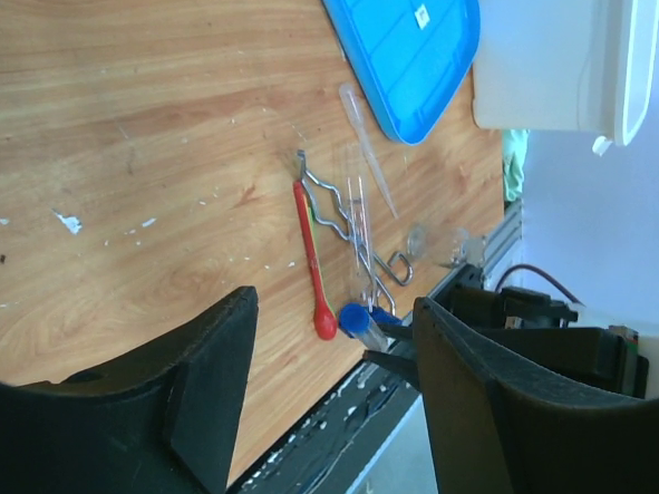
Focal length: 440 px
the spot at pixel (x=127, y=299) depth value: 25.1 centimeters
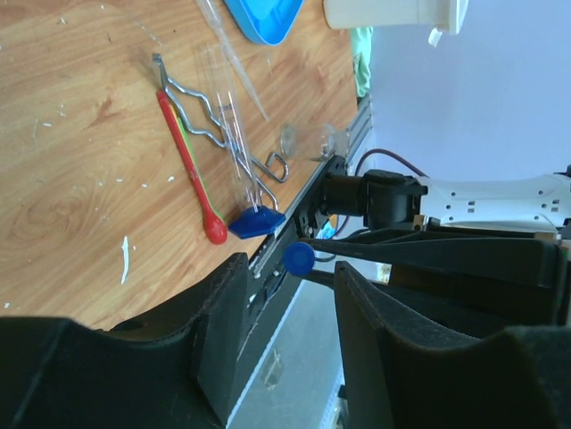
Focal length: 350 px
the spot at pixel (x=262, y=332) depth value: 43.2 centimeters
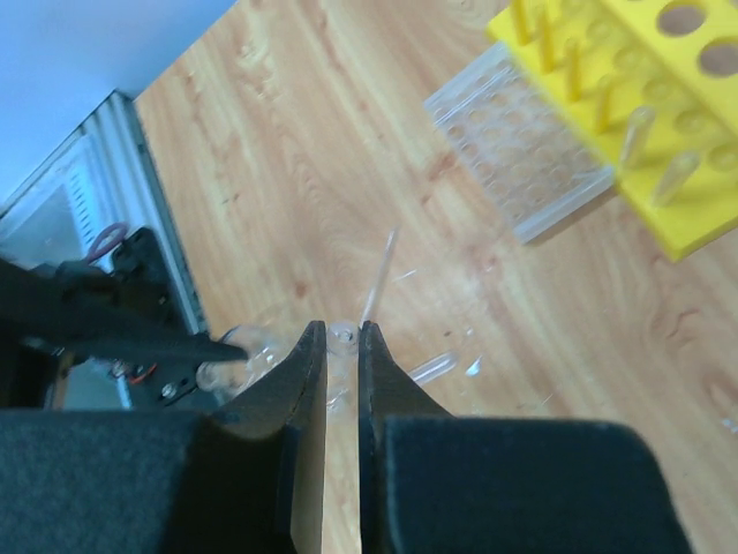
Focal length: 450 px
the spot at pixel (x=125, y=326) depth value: 19.1 centimeters
